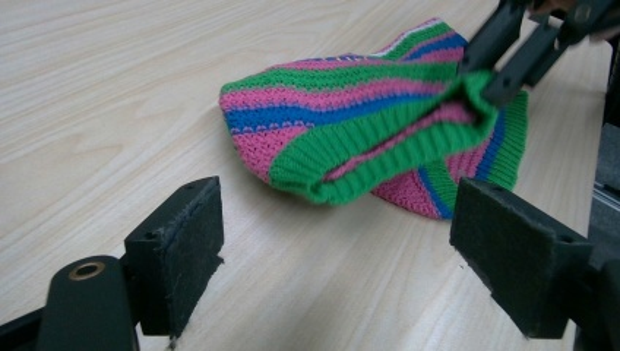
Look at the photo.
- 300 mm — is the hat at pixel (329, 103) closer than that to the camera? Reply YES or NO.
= YES.
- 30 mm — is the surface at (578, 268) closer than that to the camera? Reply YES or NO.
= NO.
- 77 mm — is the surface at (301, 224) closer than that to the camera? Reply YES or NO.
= NO.
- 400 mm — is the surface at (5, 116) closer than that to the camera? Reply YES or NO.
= YES.
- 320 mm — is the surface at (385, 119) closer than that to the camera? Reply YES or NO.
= YES.
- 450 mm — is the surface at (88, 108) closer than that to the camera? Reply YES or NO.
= YES.
